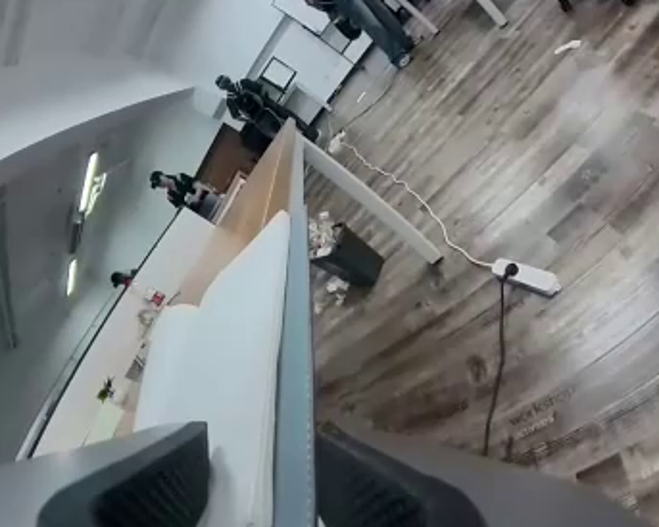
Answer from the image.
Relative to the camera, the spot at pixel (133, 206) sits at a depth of 4.82 m.
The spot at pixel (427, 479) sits 0.07 m from the camera.
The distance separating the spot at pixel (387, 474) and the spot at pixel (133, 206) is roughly 6.19 m.
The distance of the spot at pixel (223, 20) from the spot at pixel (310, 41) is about 1.33 m.
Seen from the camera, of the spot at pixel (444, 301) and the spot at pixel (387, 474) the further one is the spot at pixel (444, 301).
